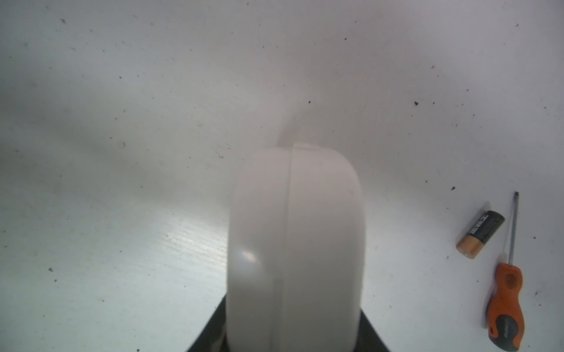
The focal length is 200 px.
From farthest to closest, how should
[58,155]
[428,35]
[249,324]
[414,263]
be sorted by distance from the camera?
[414,263], [428,35], [58,155], [249,324]

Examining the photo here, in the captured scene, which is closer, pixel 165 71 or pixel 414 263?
pixel 165 71

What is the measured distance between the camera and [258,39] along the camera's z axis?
0.409 feet

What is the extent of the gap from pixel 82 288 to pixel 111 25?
145 mm

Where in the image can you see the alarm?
(294, 238)

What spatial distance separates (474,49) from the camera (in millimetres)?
168

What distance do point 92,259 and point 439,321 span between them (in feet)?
1.005

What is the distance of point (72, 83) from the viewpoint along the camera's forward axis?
10.6cm

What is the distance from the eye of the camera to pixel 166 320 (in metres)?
0.137

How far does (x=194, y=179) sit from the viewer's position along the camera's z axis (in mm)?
128

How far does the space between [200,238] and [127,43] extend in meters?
0.115

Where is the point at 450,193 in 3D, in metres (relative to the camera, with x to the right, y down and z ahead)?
(0.155, 0.016, 0.183)

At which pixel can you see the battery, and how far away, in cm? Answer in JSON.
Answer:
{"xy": [482, 233], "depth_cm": 18.4}

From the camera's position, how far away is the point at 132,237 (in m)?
0.124

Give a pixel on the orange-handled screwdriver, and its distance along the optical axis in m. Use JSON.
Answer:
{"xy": [507, 298], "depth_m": 0.206}

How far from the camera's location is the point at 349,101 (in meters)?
0.146

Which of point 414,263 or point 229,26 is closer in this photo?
point 229,26

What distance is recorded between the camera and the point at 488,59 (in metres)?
0.173

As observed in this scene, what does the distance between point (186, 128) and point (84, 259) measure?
0.316 ft

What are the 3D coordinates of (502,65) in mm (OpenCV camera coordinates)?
(199, -93, 179)
